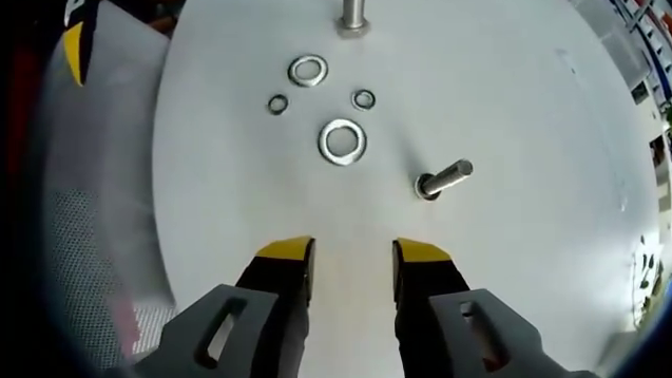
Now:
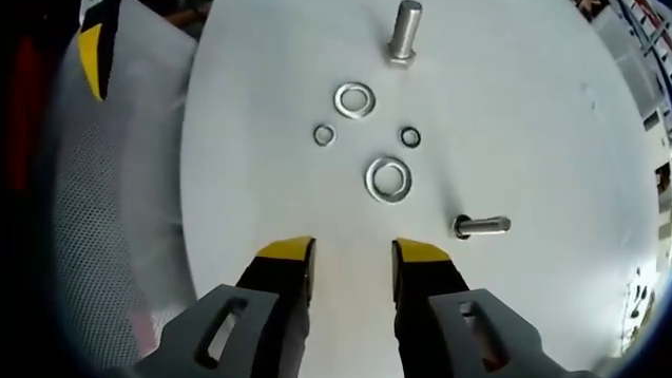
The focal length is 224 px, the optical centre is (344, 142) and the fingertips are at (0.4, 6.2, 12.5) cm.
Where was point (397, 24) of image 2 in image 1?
out of view
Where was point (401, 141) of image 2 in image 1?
[355, 104]
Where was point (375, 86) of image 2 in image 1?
[328, 55]
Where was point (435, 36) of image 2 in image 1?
[391, 8]
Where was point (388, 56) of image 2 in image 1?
[342, 28]
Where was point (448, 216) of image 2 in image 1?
[409, 174]
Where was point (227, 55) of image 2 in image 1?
[195, 48]
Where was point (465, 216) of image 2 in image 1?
[429, 174]
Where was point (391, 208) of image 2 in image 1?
[349, 171]
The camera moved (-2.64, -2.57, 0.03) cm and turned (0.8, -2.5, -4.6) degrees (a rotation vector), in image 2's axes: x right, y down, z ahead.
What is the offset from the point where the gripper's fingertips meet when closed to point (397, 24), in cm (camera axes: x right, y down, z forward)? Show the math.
In image 1: out of view, so can't triangulate
Depth ≈ 16.3 cm
Right of the camera ≈ 4.4 cm
Down from the camera ≈ -9.7 cm
From the fingertips = (right, down, depth) - fingertips = (4.4, -9.7, 16.3) - (0.4, 6.2, 12.5) = (4.0, -15.9, 3.8) cm
Between the fingers? no
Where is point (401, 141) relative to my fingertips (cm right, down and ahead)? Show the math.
In image 1: (355, 104)
Lens distortion: small
With the camera's turn undone = (355, 104) rotated by (-0.8, 2.5, 4.6) degrees = (368, 108)
Parallax in x = 368 - 401 = -33 px
Pixels from centre = 368 - 344 = 24 px
Depth = (focal length · move right - pixels from centre · move ahead) / parallax = (224 · (-2.64) - 24 · 0.03) / (-33) = (-591.36 - 0.72) / (-33) = -592.08 / (-33) = 17.9 cm
Right of the camera = (x - centre x) · depth / focal length = (401 - 344) · 17.9 / 224 = 4.6 cm
Down from the camera = (y - centre y) · depth / focal length = (141 - 142) · 17.9 / 224 = -0.1 cm
From the fingertips = (right, down, depth) - fingertips = (4.6, -0.1, 17.9) - (0.4, 6.2, 12.5) = (4.2, -6.3, 5.4) cm
Between the fingers? no
